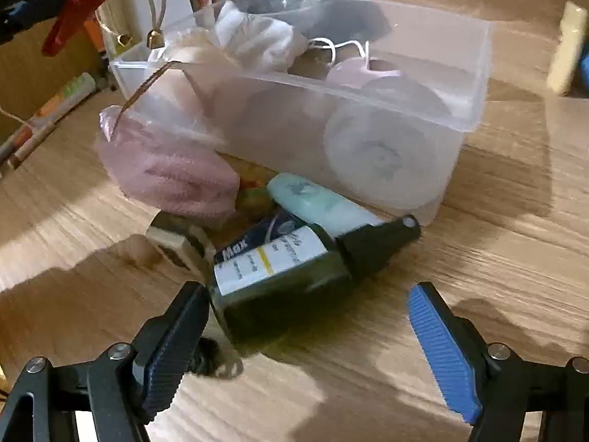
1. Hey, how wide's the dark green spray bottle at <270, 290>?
3.4 centimeters
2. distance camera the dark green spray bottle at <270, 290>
11.4 centimeters
